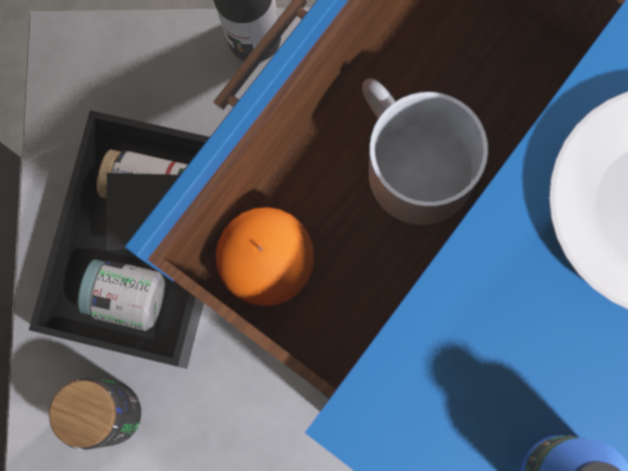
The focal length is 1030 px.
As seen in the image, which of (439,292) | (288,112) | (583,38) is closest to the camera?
(439,292)

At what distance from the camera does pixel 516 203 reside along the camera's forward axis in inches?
27.41

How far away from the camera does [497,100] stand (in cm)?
87.7

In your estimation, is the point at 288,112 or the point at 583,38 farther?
the point at 583,38

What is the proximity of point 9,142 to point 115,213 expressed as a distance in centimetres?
115.7

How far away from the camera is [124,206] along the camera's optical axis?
1.329m

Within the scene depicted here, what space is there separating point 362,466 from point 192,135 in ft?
2.475

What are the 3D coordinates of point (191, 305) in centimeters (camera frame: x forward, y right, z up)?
(130.7, -15.7, -8.9)

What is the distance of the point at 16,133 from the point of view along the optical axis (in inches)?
93.76

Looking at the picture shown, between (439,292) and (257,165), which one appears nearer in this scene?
(439,292)

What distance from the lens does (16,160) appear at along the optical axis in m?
2.340

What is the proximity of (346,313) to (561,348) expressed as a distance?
220 mm

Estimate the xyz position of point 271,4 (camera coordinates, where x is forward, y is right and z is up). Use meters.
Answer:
(1.292, -0.054, 0.291)

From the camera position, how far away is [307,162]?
87.5cm

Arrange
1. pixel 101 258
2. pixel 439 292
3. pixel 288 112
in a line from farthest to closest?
1. pixel 101 258
2. pixel 288 112
3. pixel 439 292

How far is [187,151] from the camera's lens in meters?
1.415

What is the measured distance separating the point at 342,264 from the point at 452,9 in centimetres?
24.2

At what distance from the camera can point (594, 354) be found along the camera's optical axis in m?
0.678

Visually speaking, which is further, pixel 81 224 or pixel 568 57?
pixel 81 224

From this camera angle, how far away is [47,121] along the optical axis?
56.43 inches

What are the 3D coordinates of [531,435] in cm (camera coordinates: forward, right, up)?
(67.1, 14.1, -13.0)

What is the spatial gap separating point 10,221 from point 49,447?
3.435 feet

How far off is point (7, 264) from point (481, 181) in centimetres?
164.3
